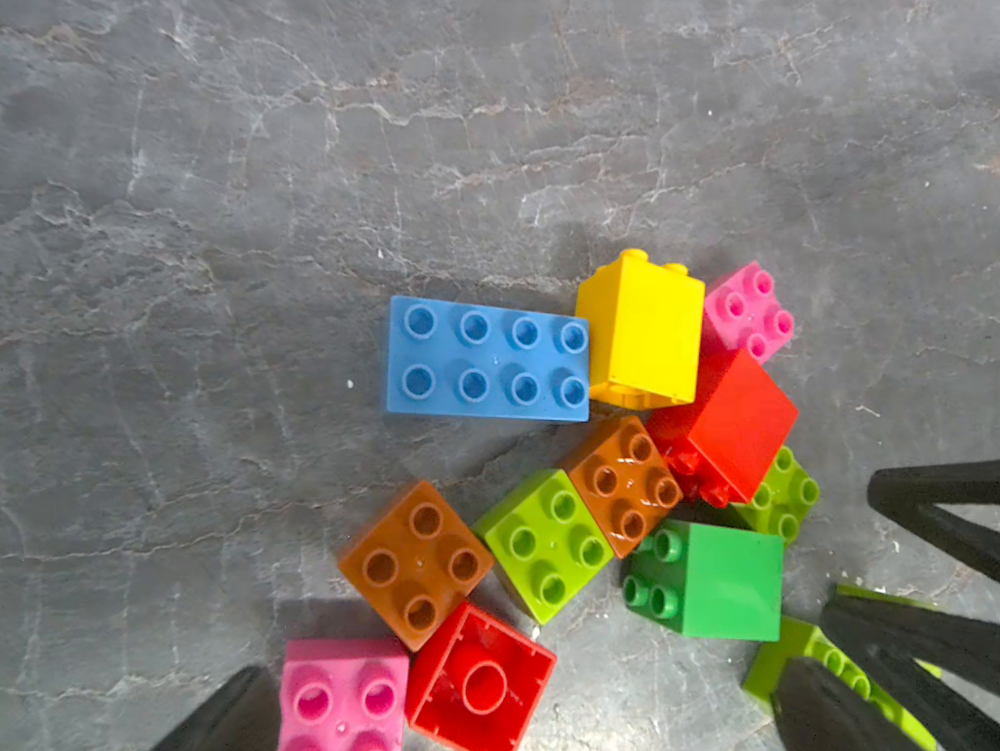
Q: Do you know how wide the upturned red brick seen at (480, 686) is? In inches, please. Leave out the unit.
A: 1.4
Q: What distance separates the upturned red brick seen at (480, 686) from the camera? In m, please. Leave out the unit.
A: 0.152
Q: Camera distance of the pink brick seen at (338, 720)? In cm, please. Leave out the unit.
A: 13.9
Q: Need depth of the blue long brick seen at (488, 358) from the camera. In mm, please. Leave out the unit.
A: 163
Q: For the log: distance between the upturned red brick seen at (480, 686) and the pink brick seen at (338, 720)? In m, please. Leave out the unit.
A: 0.038
